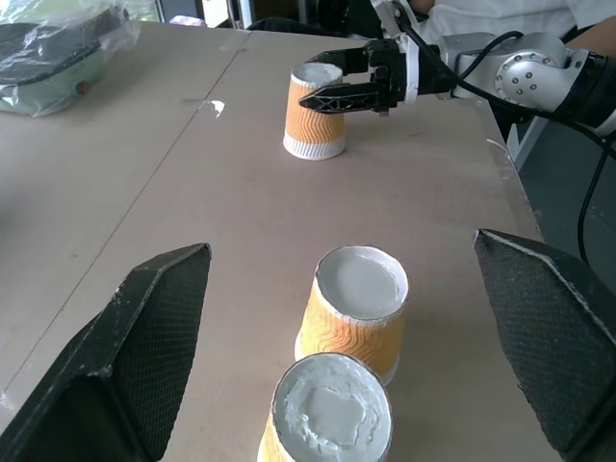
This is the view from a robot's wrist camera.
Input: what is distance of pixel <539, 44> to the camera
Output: 312 millimetres
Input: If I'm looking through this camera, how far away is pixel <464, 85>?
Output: 332 millimetres
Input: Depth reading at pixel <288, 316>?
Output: 277 millimetres
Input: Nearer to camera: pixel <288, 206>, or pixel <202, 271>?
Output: Pixel <202, 271>
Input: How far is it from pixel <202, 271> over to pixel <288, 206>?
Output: 265 millimetres
